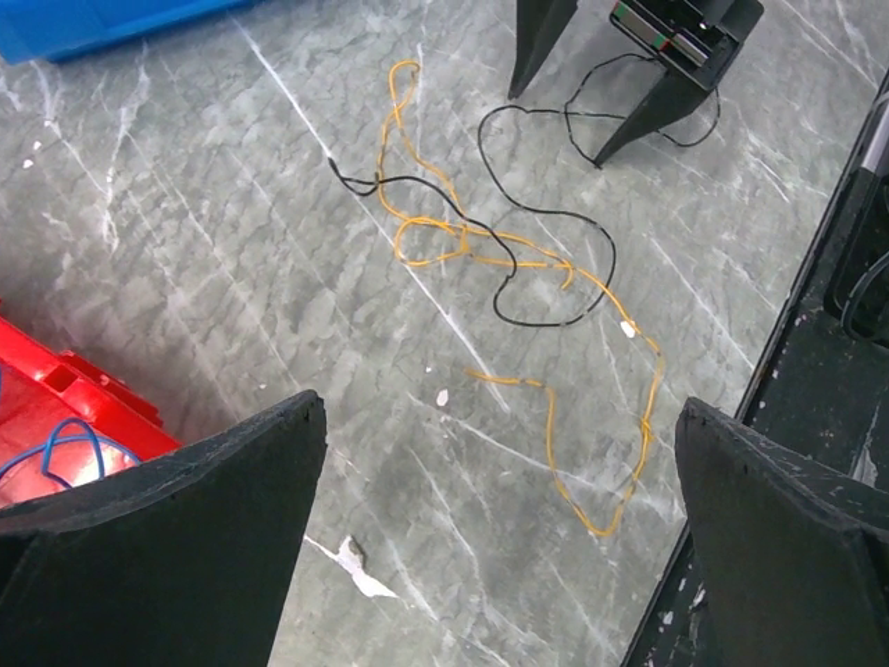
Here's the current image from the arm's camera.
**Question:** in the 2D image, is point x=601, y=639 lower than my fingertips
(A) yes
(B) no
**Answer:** (A)

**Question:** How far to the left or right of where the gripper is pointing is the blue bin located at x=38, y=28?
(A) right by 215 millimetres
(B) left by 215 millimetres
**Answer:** (B)

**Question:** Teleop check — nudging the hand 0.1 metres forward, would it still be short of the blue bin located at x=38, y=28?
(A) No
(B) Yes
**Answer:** (B)

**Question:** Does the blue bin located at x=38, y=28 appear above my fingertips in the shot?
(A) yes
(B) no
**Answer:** (A)

